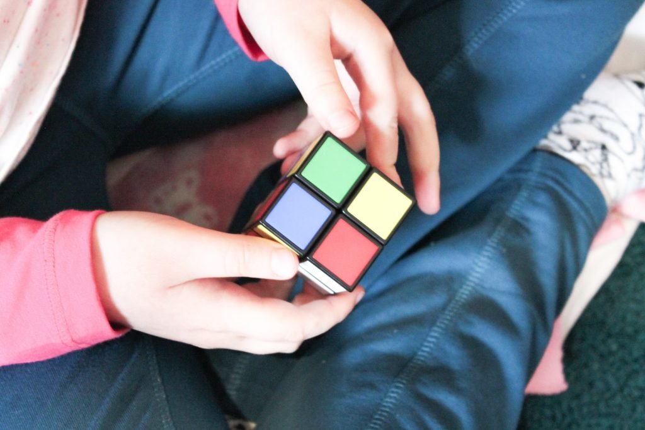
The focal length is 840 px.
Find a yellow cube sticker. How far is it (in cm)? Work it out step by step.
Position in the image: (379, 206)
Edges: (368, 177), (392, 233)
Size in pixels = √((392 - 368)² + (233 - 177)²) = 61 px
Physical size ≈ 2.7 cm
Depth = focal length × physical size / size in pixels = 840 × 2.7 / 61 = 37.2 cm
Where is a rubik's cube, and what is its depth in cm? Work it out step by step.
Position in the image: (332, 214)
Edges: (310, 281), (353, 151)
Size in pixels = √((353 - 310)² + (281 - 151)²) = 137 px
Physical size ≈ 6.0 cm
Depth = focal length × physical size / size in pixels = 840 × 6.0 / 137 = 36.8 cm
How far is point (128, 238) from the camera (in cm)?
35.9
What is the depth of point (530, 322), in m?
0.440
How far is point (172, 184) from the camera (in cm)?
52.5
